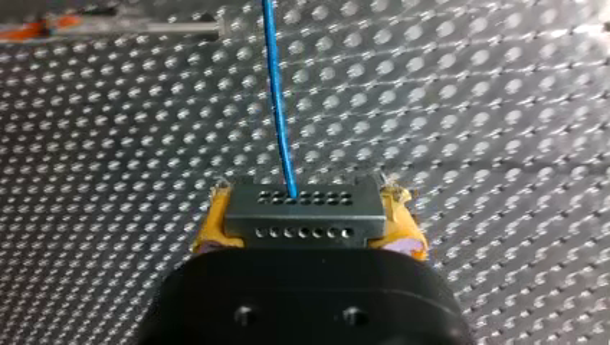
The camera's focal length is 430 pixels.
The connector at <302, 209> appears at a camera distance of 4.5 in.
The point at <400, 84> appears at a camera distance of 11.6 in.
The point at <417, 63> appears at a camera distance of 11.3 in.
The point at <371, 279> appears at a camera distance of 3.2 in.
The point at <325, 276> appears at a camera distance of 3.2 in.
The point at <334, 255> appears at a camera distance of 3.4 in.
